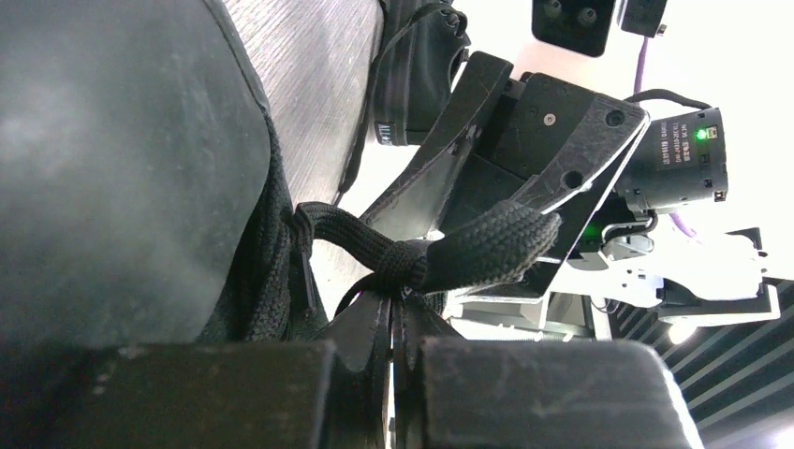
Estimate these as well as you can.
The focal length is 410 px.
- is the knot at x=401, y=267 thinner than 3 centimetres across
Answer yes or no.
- Yes
